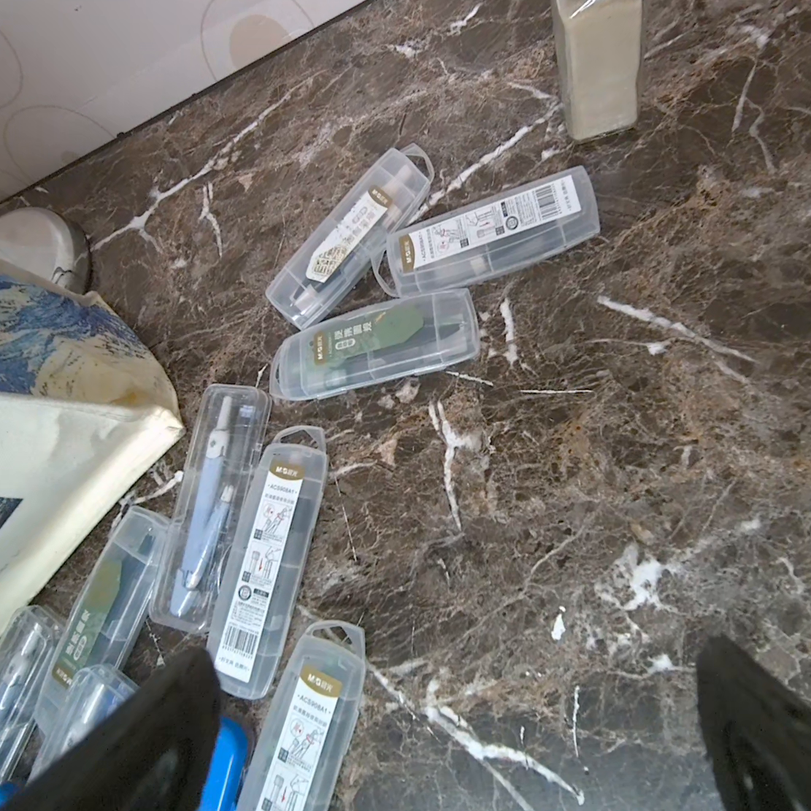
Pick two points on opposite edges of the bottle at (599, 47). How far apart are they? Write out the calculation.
Physical size ≈ 4.3 cm
Endpoints: (555, 47), (640, 47)
Apparent size = 640 - 555 = 85 px
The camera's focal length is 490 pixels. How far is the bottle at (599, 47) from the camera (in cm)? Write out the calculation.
Distance from the camera = focal length * physical size / apparent size = 490 * 4.3 / 85 = 24.8 cm
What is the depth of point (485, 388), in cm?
28.7
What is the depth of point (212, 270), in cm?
37.2
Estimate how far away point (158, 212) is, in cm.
40.6
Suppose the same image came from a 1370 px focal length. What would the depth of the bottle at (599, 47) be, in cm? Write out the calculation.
Distance from the camera = focal length * physical size / apparent size = 1370 * 4.3 / 85 = 69.3 cm
